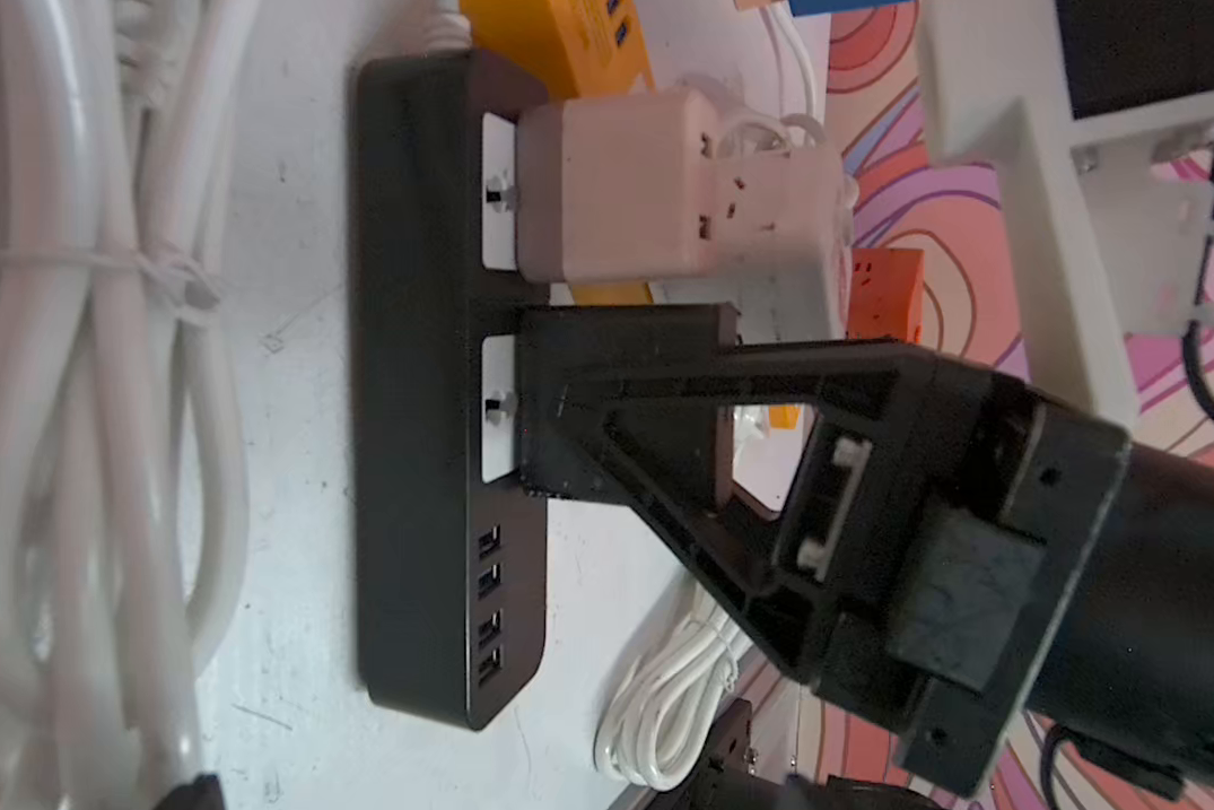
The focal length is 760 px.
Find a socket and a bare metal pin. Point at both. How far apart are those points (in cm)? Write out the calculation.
Socket: pixel (416, 438), depth ≈ 19.0 cm
Bare metal pin: pixel (499, 406), depth ≈ 19.5 cm
Gap across the image ≈ 2.2 cm
Depth gap = 19.5 − 19.0 = 0.5 cm
Total distance = √(gap across the image² + depth gap²) = √(2.2² + 0.5²) = 2.3 cm
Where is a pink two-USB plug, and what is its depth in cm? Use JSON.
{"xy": [627, 192], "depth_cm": 18.4}
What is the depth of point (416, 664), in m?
0.20
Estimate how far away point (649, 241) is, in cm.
18.4
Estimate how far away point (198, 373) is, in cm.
12.6
